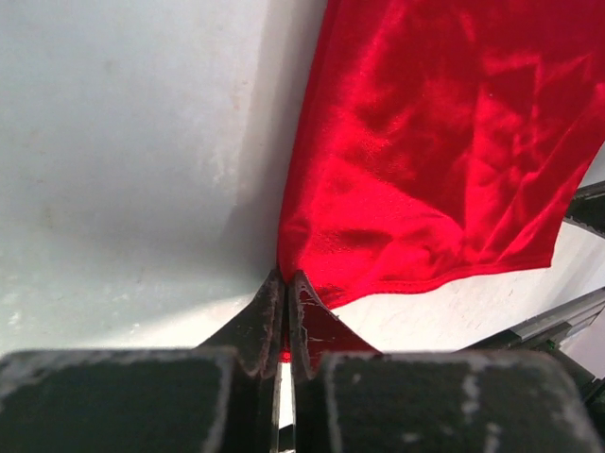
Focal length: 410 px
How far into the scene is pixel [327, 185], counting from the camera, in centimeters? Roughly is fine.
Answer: Depth: 14 cm.
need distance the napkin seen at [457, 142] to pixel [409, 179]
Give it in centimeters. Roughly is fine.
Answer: I get 3 cm.
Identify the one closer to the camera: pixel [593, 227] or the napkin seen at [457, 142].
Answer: Looks like the napkin seen at [457, 142].
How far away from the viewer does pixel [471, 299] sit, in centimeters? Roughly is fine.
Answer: Close to 30 cm.
